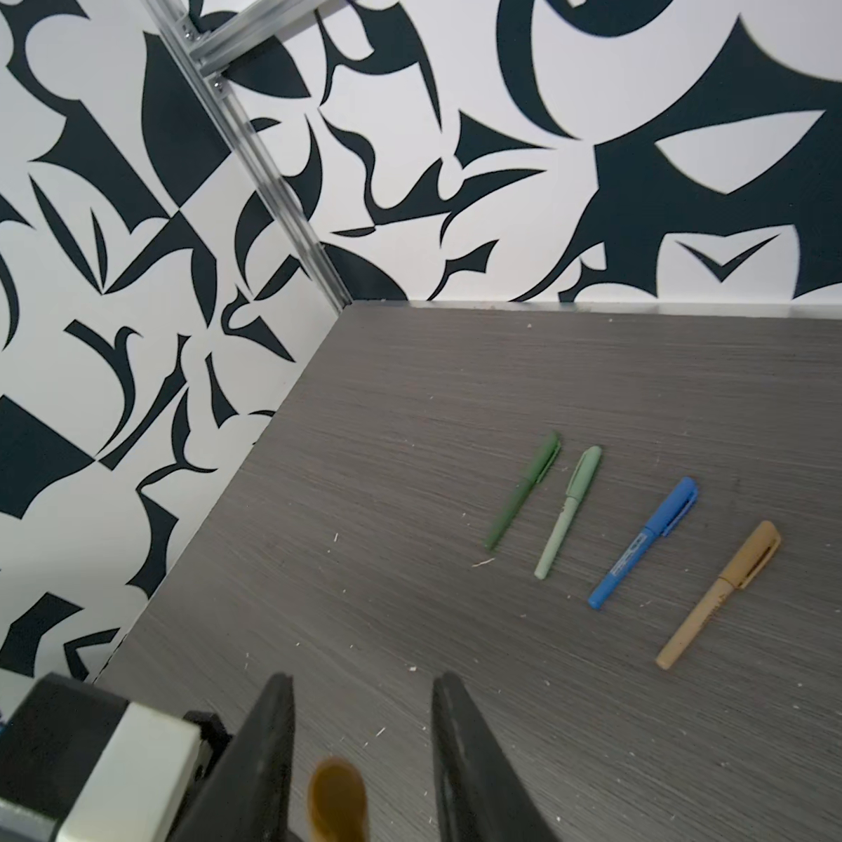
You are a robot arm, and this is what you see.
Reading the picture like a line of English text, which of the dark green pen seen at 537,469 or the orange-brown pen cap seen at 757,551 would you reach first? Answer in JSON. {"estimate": "the dark green pen"}
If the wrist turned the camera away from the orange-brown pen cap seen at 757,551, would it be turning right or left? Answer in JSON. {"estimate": "left"}
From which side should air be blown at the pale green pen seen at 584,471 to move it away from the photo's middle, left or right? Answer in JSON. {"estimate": "left"}
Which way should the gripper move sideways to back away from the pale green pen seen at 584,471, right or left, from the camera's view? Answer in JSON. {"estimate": "left"}
